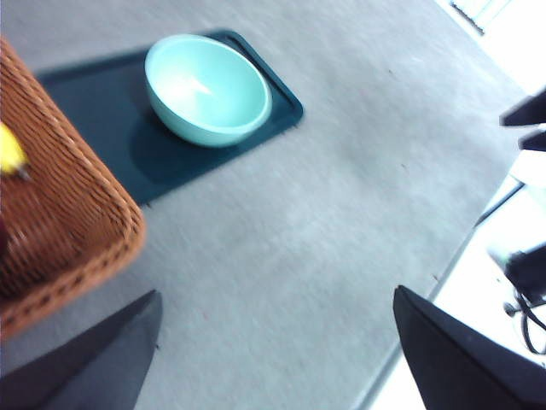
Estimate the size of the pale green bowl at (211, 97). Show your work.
Real size ≈ 12.3 cm
Edges: (165, 38), (243, 138)
Size in pixels = sqrt((243 - 165)^2 + (138 - 38)^2) = 127 px
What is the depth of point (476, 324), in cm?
45.2
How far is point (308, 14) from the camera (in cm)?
62.8
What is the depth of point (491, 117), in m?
0.72
